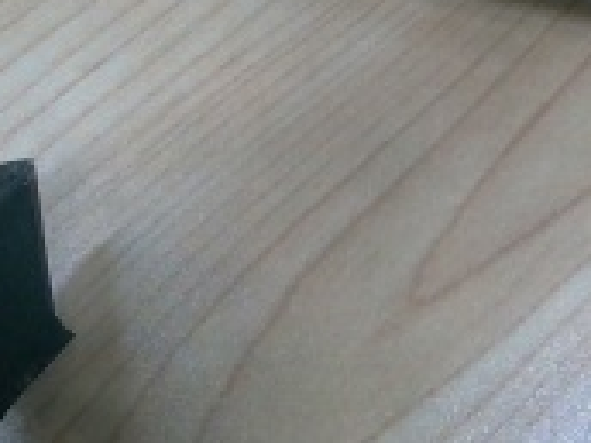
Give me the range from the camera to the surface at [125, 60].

11.5 centimeters

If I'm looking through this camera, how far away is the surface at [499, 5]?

11.7 centimeters

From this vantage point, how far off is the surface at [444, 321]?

10.0 centimeters

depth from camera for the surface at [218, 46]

11.6 centimeters

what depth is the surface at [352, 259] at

10.3 centimeters

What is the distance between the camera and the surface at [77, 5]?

11.9 centimeters

